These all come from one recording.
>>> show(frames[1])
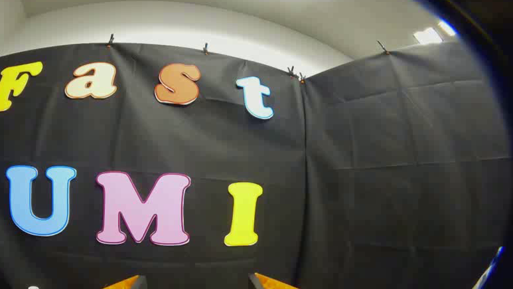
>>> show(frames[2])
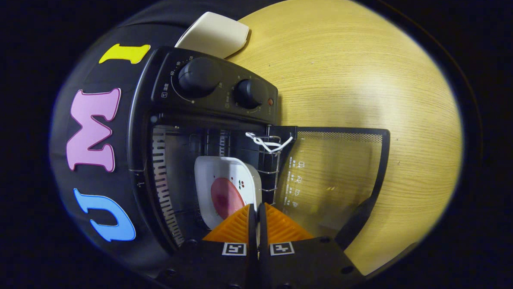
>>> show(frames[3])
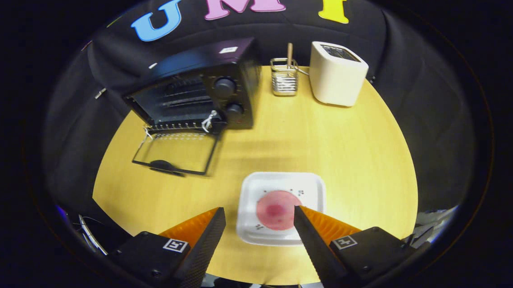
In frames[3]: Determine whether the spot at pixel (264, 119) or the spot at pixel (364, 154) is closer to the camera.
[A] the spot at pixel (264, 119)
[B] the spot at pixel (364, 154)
B
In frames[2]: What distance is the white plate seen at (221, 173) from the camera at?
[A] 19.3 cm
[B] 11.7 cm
A
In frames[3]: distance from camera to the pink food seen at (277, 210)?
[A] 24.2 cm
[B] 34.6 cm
A
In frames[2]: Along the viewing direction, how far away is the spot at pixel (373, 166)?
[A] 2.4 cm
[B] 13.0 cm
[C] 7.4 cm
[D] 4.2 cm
B
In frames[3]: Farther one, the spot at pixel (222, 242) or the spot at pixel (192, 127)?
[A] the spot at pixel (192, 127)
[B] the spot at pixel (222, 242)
A
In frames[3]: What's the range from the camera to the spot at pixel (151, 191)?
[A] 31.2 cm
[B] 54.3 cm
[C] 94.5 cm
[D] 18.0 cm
A
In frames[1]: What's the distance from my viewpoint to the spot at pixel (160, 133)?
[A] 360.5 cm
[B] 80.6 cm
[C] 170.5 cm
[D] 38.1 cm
B
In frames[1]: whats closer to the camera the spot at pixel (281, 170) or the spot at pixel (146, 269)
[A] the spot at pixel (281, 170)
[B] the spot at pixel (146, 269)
B
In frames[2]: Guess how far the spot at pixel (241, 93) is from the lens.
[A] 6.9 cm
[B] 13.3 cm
B
